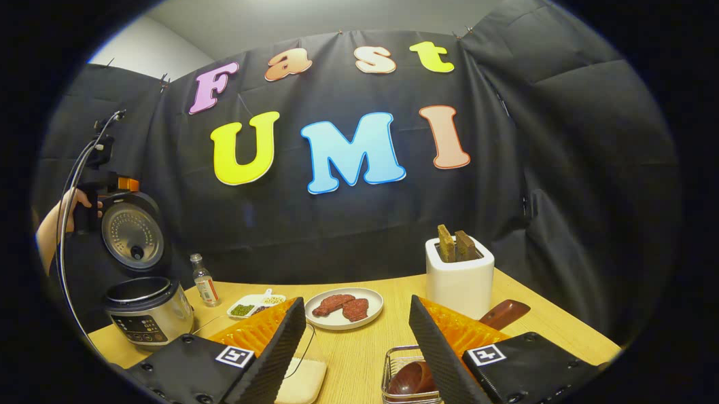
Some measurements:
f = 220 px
With point 457,290 as zero, what's the depth of point 219,256?
Something like 0.39 m.
Let me know the depth of point 378,96.
0.77 m, roughly.
How far away does point 248,231 sit from the point where this was shot?
Point 248,231 sits about 0.73 m away.
Less than 0.34 m between the lens and point 441,62? Answer yes or no.
No
Are the camera and point 253,149 separated by more than 1 m? Answer yes or no.
No
Depth to point 469,91, please.
Its depth is about 0.79 m.
